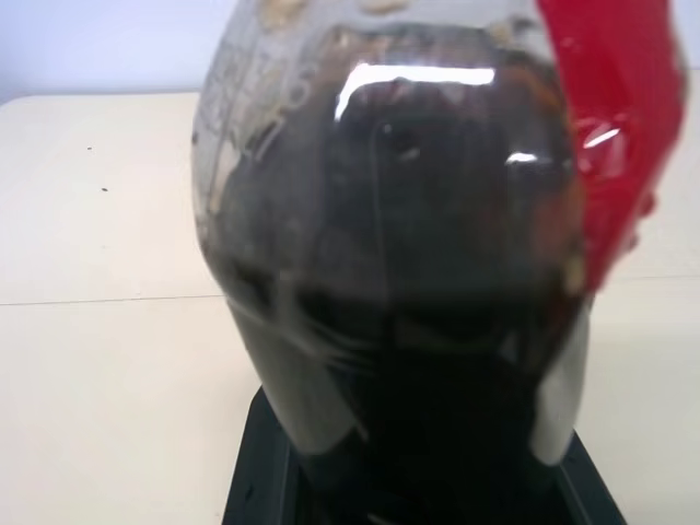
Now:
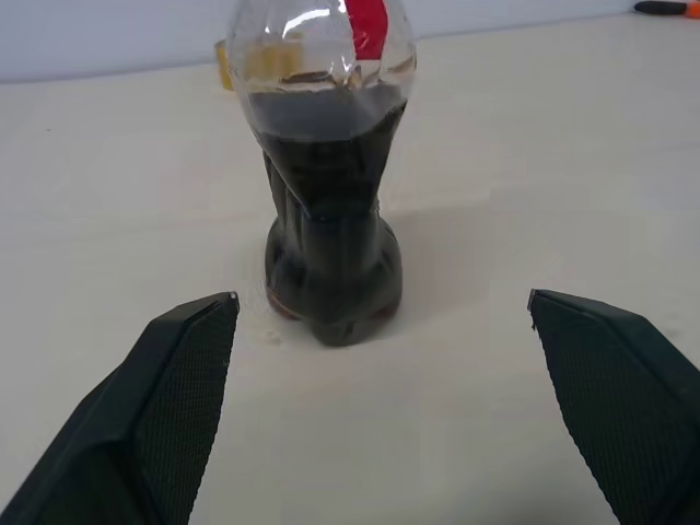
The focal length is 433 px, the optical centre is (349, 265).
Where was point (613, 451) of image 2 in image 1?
on the gripper
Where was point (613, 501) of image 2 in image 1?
on the gripper
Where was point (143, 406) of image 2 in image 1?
on the gripper
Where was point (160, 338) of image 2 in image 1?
on the gripper
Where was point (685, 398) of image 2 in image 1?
on the gripper
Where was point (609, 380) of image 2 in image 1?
on the gripper
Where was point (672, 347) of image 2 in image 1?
on the gripper
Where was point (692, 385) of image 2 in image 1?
on the gripper
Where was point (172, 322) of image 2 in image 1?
on the gripper
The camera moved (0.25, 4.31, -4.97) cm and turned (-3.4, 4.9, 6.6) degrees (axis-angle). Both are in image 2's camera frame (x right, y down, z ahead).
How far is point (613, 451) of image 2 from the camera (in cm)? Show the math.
Same point in image 1: it moves with the camera, so can't triangulate
Depth ≈ 7.2 cm
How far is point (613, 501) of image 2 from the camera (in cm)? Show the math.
Same point in image 1: it moves with the camera, so can't triangulate
Depth ≈ 7.1 cm
